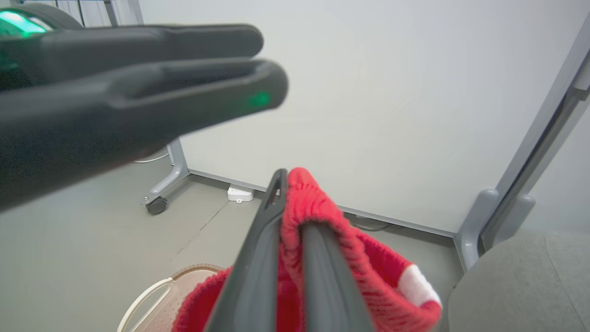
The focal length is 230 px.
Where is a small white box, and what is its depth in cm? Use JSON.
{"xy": [240, 194], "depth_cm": 81.6}
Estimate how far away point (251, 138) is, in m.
0.681
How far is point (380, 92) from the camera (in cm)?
49.8
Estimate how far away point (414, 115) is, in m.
0.496
